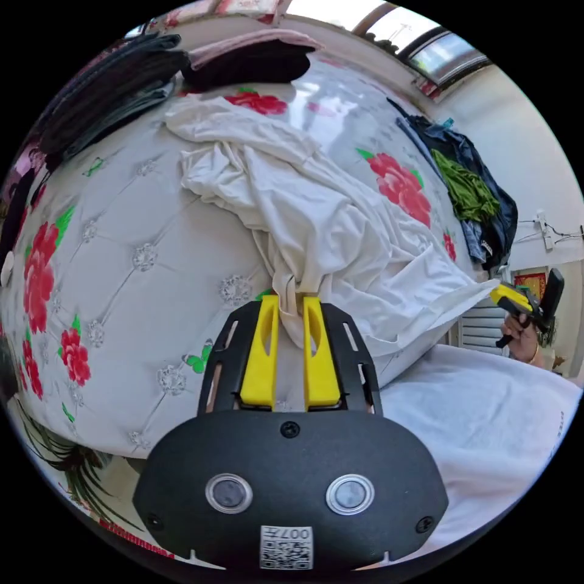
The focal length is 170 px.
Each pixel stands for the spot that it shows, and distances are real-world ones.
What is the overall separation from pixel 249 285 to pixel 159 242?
0.12 m

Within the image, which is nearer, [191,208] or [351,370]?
[351,370]

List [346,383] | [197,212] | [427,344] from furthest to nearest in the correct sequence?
[427,344], [197,212], [346,383]

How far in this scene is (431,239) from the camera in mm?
288

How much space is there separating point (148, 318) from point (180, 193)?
157 mm

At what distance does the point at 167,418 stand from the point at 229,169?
312 millimetres

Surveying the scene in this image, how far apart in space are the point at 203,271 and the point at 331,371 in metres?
0.16

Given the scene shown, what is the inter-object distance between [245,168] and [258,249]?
0.361 ft

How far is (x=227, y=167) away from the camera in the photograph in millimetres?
174

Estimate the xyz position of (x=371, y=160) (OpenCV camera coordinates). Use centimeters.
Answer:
(16.6, -29.1, 27.6)

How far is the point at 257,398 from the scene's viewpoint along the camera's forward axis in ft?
0.20

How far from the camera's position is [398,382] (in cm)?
23.4

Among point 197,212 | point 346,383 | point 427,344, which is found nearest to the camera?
point 346,383

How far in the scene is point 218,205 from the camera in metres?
0.18

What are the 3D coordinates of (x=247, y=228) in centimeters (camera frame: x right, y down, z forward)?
(-5.5, -8.1, 19.0)

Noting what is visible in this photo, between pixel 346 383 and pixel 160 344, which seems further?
pixel 160 344

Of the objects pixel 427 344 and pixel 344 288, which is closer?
pixel 344 288

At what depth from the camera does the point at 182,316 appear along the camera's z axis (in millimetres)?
159

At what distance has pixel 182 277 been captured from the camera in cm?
16.3

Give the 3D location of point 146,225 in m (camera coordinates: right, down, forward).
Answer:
(-0.180, -0.087, 0.152)

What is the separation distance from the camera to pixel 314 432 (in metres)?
0.04

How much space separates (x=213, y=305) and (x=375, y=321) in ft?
0.66

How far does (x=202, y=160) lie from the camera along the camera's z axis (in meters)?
0.16
